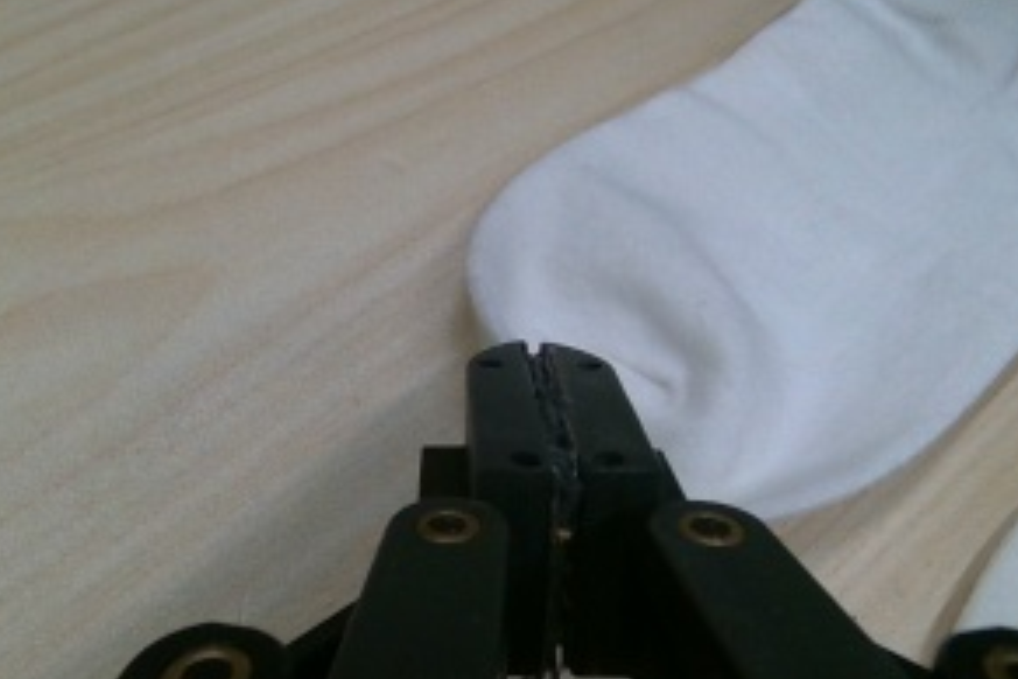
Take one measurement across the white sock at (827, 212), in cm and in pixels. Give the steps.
Actual size ≈ 8.3 cm
Endpoints: (714, 71), (973, 396)
Apparent size = √((973 - 714)² + (396 - 71)²) = 416 px
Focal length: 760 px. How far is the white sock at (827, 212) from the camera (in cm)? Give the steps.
Depth = focal length · actual size / apparent size = 760 · 8.3 / 416 = 15.2 cm
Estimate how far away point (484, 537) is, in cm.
7.0
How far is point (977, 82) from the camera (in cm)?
17.0
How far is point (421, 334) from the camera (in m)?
0.128
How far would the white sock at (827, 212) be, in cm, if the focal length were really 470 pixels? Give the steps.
Depth = focal length · actual size / apparent size = 470 · 8.3 / 416 = 9.4 cm
